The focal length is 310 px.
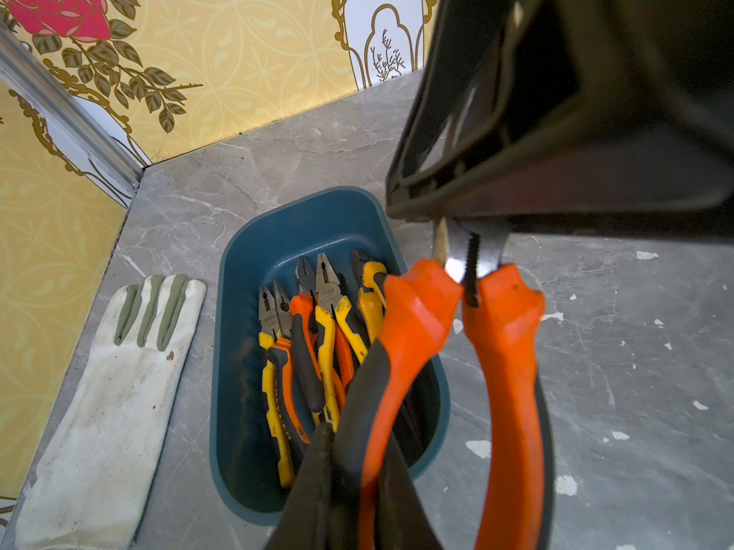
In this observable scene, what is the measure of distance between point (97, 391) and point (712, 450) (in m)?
0.508

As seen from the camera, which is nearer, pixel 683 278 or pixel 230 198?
pixel 683 278

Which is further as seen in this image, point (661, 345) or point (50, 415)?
point (50, 415)

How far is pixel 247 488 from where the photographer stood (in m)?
0.204

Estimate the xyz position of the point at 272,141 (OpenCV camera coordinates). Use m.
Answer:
(-0.159, -0.209, 0.498)

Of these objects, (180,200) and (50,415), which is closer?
(50,415)

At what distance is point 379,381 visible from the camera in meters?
0.078

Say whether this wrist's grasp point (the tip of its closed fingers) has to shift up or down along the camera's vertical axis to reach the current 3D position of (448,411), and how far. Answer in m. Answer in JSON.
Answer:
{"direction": "down", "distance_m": 0.027}

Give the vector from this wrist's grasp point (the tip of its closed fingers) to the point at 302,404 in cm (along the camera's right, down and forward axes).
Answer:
(-4.5, 4.8, 14.5)

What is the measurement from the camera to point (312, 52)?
490 millimetres

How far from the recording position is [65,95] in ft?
1.493

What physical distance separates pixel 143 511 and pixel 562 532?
313mm

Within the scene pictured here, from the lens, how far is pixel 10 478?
1.065 ft

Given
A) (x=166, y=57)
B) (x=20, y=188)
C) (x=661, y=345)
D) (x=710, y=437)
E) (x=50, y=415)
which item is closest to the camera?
(x=710, y=437)

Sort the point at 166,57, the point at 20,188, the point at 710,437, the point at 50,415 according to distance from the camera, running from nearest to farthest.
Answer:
the point at 710,437
the point at 50,415
the point at 20,188
the point at 166,57

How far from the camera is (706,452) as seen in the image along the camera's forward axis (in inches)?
8.14

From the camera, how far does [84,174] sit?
1.605 ft

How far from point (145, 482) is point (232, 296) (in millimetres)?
165

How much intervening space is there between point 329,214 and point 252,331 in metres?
0.136

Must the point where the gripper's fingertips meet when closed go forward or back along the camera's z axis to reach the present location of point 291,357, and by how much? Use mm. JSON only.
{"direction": "forward", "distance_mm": 161}

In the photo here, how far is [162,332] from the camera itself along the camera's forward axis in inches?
12.90

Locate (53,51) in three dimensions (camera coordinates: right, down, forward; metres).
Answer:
(-0.468, -0.312, 0.418)

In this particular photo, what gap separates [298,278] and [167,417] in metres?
0.176

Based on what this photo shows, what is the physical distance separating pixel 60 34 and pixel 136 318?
1.356ft

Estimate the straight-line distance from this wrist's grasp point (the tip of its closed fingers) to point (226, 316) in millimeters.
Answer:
204

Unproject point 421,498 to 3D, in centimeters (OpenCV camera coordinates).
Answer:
(3.7, 14.6, 22.2)

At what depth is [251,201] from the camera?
43.0cm
